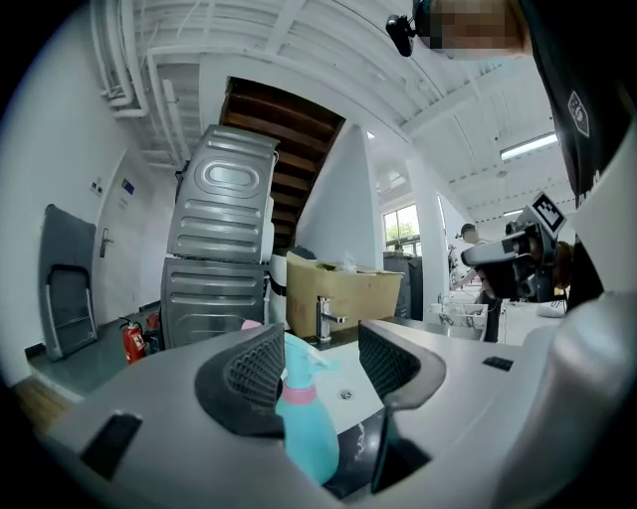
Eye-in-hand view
Input: How far is the spot at pixel x=311, y=234 located from the spot at pixel x=319, y=137? (Unit: m) A rough figure will do. Answer in a sentence.
Output: The estimated distance from the spot at pixel x=319, y=137 to the spot at pixel x=311, y=234 is 1.3 m.
Input: Depth-wise, how much farther is the spot at pixel x=401, y=174 than the spot at pixel x=412, y=311? (Unit: m) A rough figure will do. Answer in a sentence.
Output: The distance from the camera to the spot at pixel x=401, y=174 exceeds that to the spot at pixel x=412, y=311 by 1.0 m.
Input: Identify whichever of the spot at pixel x=319, y=137 and the spot at pixel x=246, y=186 lies farther from the camera. Answer in a sentence.
Output: Measured from the camera, the farther of the spot at pixel x=319, y=137 and the spot at pixel x=246, y=186 is the spot at pixel x=319, y=137.
Input: what is distance of the spot at pixel x=302, y=160 to the camera
(Unit: m) A rough figure will do. Answer in a sentence.
Output: The estimated depth of the spot at pixel x=302, y=160 from the camera is 1.7 m.
Input: What is the depth value of the spot at pixel x=426, y=232? (Unit: m) A rough figure will do. Answer in a sentence.
Output: The distance from the camera to the spot at pixel x=426, y=232 comes out to 1.5 m.
Input: i need the depth for the spot at pixel x=311, y=234
(Unit: m) A rough figure will do. Answer in a sentence.
Output: The spot at pixel x=311, y=234 lies at roughly 2.1 m from the camera.
Input: If you measured straight from the spot at pixel x=426, y=232 to the spot at pixel x=302, y=160 with a ruler, what would you get? (Unit: m) A rough figure will do. Answer in a sentence.
Output: Measured in 3D, the distance from the spot at pixel x=426, y=232 to the spot at pixel x=302, y=160 is 1.7 m.
